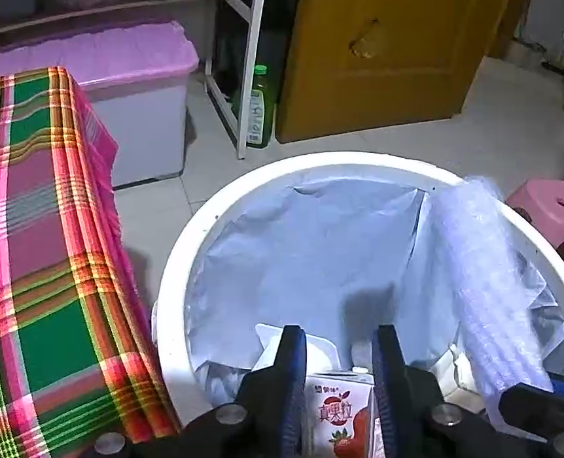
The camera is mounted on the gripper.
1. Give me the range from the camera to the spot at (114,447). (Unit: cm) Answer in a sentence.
The estimated depth of the spot at (114,447) from the camera is 6.8 centimetres.
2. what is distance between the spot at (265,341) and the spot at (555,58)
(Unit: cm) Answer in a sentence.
From the spot at (265,341) to the spot at (555,58) it is 355.0 centimetres.
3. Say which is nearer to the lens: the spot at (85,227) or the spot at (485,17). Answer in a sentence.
Looking at the spot at (85,227) and the spot at (485,17), what sits nearer the lens is the spot at (85,227).
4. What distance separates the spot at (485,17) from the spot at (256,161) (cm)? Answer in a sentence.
The straight-line distance between the spot at (485,17) and the spot at (256,161) is 96.0 centimetres.
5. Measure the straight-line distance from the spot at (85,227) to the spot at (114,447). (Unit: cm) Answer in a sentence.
The estimated distance from the spot at (114,447) to the spot at (85,227) is 16.2 centimetres.
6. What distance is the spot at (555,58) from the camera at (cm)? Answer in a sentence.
In this image, the depth of the spot at (555,58) is roughly 256.2 centimetres.
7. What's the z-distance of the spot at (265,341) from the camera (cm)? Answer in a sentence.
From the lens, the spot at (265,341) is about 27.6 centimetres away.
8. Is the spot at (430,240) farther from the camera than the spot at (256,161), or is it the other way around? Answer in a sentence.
Ranking the spot at (430,240) and the spot at (256,161) by depth, the farther comes out as the spot at (256,161).
